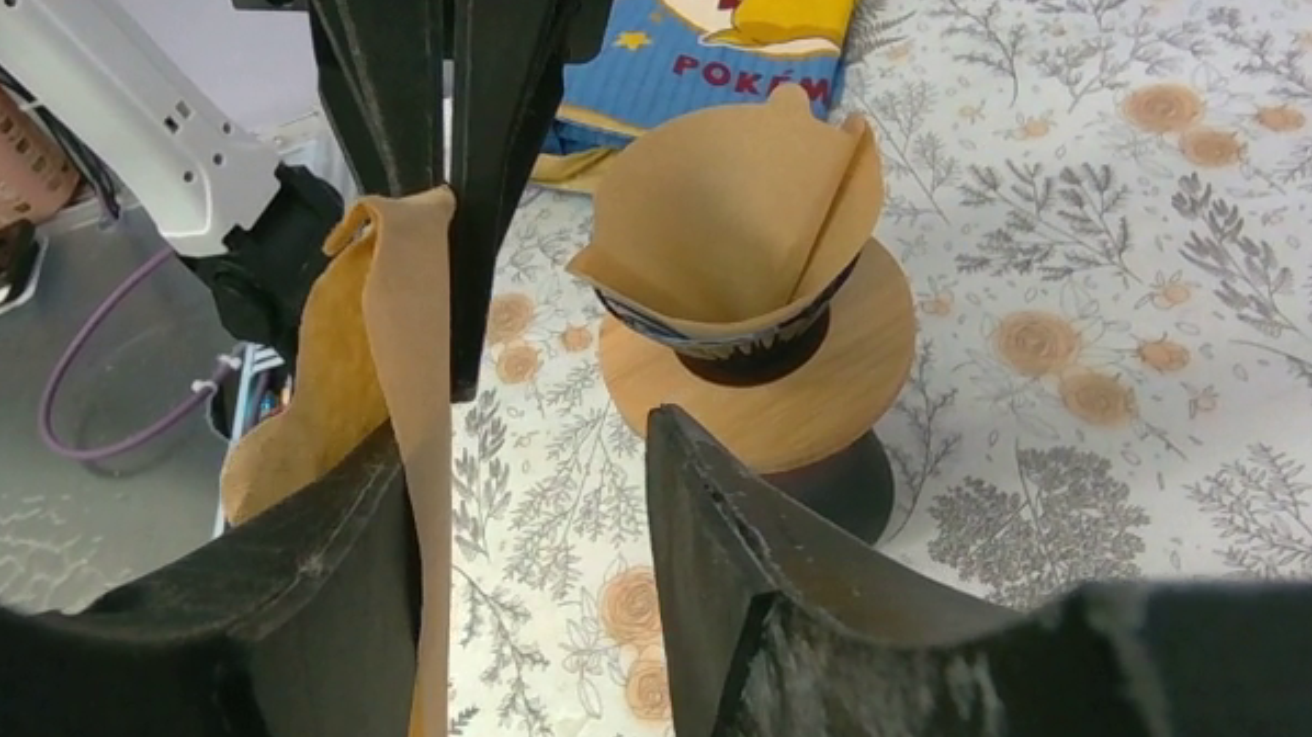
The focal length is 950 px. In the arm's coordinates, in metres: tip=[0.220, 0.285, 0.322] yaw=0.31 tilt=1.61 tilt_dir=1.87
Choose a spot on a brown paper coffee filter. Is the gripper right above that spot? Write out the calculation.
Brown paper coffee filter: pixel (371, 327)
Where the gripper would land: below the picture
Offset right in the picture: about -0.012 m
Offset up in the picture: about -0.002 m
Picture right, in the arm's axes = (cos(yaw), sin(yaw)) = (cos(0.31), sin(0.31)) = (0.952, 0.305)
Picture up, in the arm's axes = (-sin(yaw), cos(yaw)) = (-0.305, 0.952)
Move = offset right * picture right + offset up * picture up = -0.012 * (0.952, 0.305) + (-0.002) * (-0.305, 0.952) = (-0.011, -0.006) m
New position = tip + move = (0.220, 0.285) + (-0.011, -0.006) = (0.209, 0.279) m
Length of the move = sqrt((-0.011)^2 + (-0.006)^2) = 0.013 m
Lined up (within 0.02 m)? 0.013 < 0.02, so yes
